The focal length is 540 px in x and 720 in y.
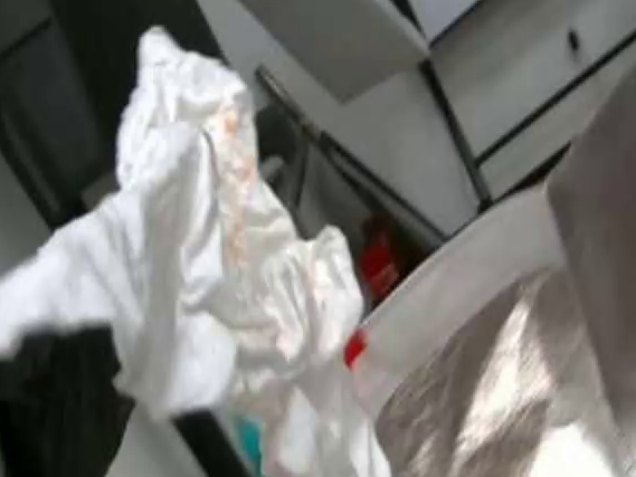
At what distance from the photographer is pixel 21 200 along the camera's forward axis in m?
0.843

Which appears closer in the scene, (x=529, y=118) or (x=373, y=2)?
(x=373, y=2)

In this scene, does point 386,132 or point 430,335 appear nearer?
point 430,335

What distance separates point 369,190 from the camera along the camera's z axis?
9.223 feet

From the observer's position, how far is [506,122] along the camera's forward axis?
2.777m

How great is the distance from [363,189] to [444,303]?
256.4 cm

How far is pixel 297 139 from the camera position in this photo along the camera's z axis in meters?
2.583

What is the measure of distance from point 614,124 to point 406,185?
2717 millimetres

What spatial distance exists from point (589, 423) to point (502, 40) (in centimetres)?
264.5

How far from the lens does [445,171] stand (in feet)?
9.506

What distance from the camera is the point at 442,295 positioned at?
0.247m

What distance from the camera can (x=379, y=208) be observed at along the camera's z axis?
2.841m

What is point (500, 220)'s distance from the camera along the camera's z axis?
24.3 centimetres

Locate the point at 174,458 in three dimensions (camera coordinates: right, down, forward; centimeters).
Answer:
(-23.6, 27.4, 93.7)

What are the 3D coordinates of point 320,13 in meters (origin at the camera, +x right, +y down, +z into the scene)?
(0.007, -0.491, 1.577)

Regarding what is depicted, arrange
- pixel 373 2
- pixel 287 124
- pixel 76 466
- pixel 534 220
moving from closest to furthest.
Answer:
pixel 76 466
pixel 534 220
pixel 373 2
pixel 287 124

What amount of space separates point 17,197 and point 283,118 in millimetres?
1821
